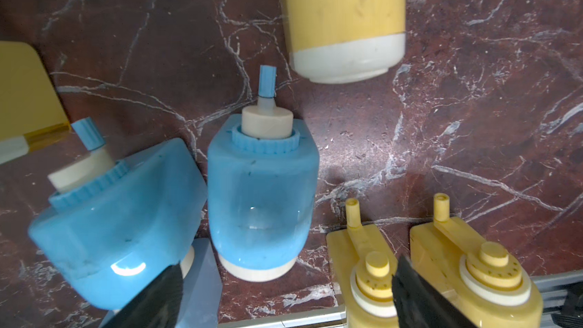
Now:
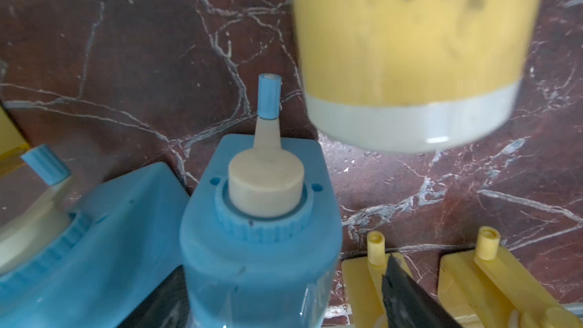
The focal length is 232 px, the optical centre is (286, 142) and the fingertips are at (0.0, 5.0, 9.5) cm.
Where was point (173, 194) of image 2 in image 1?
[187, 163]
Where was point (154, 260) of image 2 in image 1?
[174, 202]
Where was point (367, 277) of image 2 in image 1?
[347, 240]
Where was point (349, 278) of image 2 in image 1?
[332, 245]
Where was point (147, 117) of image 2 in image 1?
[171, 101]
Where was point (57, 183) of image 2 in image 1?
[97, 148]
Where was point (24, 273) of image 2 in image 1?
[78, 194]
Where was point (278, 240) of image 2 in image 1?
[276, 153]
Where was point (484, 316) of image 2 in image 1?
[442, 265]
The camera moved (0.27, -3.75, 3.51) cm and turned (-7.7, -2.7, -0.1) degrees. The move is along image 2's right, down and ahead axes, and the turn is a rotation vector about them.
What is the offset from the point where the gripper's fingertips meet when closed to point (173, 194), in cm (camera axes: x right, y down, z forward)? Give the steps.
Same point in image 1: (187, 163)
Lens distortion: small
Without the rotation = (187, 163) rotated by (7.7, 2.7, 0.1) degrees = (200, 131)
Disparity in y = 131 − 194 = -63 px
Pixels from centre = 131 − 142 = -11 px
Depth = (focal length × move down − pixels from centre × move ahead) / disparity = (232 × (-3.75) − (-11) × 3.51) / (-63) = (-870 − (-38.61)) / (-63) = -831.39 / (-63) = 13.2 cm
Right of the camera ≈ -6.4 cm
Down from the camera ≈ 2.8 cm
From the fingertips = (right, down, depth) − fingertips = (-6.4, 2.8, 13.2) − (0.0, 5.0, 9.5) = (-6.4, -2.2, 3.7) cm
If I closed now, would that point be between the fingertips? no
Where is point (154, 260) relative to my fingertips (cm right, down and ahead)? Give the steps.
Same point in image 1: (174, 202)
Lens distortion: small
Without the rotation = (174, 202) rotated by (7.7, 2.7, 0.1) degrees = (190, 169)
Disparity in y = 169 − 260 = -91 px
Pixels from centre = 169 − 142 = 27 px
Depth = (focal length × move down − pixels from centre × move ahead) / disparity = (232 × (-3.75) − 27 × 3.51) / (-91) = (-870 − 94.77) / (-91) = -964.77 / (-91) = 10.6 cm
Right of the camera ≈ -6.0 cm
Down from the camera ≈ 5.1 cm
From the fingertips = (right, down, depth) − fingertips = (-6.0, 5.1, 10.6) − (0.0, 5.0, 9.5) = (-6.0, 0.1, 1.1) cm
If I closed now, would that point be between the fingertips? no
